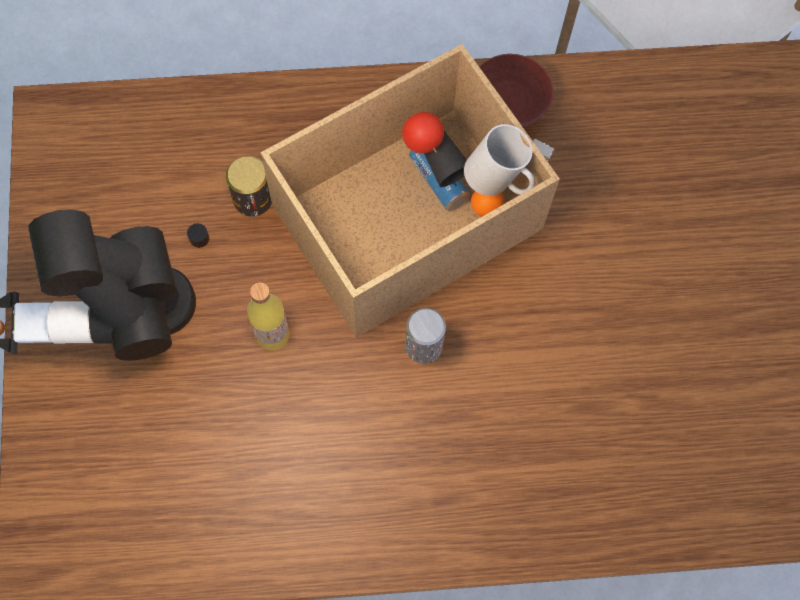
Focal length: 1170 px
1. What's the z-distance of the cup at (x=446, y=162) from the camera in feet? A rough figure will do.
~7 feet
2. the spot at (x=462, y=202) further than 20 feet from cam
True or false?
false
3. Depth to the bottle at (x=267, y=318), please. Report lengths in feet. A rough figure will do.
~6 feet
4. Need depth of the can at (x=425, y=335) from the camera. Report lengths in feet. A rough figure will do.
~6 feet
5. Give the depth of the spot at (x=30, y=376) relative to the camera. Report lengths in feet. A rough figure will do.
~7 feet
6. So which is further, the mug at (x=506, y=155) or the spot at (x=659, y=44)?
the spot at (x=659, y=44)
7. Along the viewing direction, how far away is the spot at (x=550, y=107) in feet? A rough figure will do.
~7 feet
